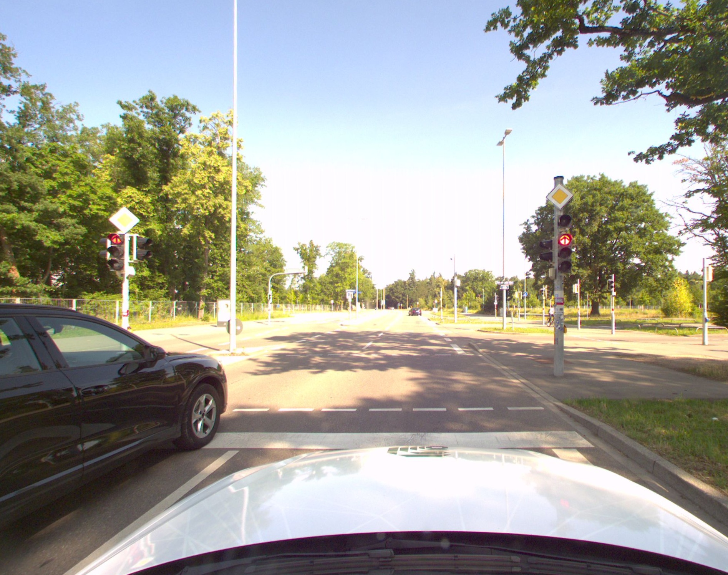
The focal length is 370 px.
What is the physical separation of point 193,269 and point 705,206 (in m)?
47.1

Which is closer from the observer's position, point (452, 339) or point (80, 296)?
point (452, 339)

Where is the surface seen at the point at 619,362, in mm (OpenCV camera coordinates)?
(6542, 1899, 8676)

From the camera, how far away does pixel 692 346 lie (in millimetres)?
12537

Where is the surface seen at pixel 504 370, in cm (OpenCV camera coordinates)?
(334, 193, 838)

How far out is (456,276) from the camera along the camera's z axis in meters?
32.5

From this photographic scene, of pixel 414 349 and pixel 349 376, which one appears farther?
pixel 414 349

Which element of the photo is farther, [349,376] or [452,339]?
[452,339]

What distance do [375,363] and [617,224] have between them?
44.7 m

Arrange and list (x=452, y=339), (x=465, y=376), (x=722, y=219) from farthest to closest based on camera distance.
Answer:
(x=722, y=219)
(x=452, y=339)
(x=465, y=376)

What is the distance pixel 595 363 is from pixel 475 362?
9.90ft

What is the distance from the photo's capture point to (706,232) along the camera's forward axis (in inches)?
897

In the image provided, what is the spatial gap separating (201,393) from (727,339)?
72.5 feet

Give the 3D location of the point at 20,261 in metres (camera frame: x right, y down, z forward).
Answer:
(-21.36, -1.53, 26.75)

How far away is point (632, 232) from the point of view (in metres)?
42.2

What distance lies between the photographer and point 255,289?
57.1 metres

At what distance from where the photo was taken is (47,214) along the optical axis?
88.1 feet

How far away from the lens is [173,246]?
38.4 meters

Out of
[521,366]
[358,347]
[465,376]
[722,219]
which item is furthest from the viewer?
[722,219]

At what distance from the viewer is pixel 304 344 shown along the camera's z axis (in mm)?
16199

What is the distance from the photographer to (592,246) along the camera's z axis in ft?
175

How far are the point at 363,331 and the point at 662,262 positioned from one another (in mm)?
38409

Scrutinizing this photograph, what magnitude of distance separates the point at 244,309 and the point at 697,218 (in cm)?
4913
